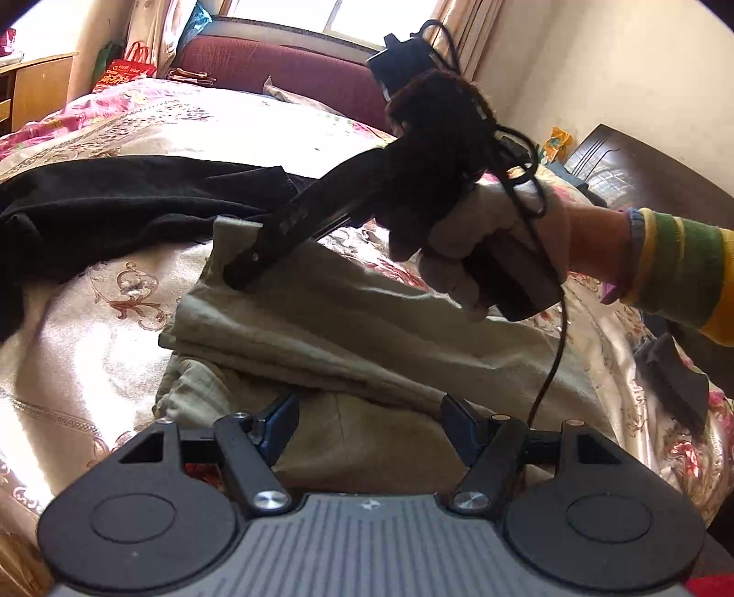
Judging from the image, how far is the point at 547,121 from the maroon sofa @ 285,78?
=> ~164.6 cm
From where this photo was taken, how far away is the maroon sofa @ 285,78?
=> ~164.1 cm
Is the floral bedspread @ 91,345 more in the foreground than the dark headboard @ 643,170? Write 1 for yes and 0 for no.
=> 1
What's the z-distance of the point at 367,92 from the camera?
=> ~179.6 cm
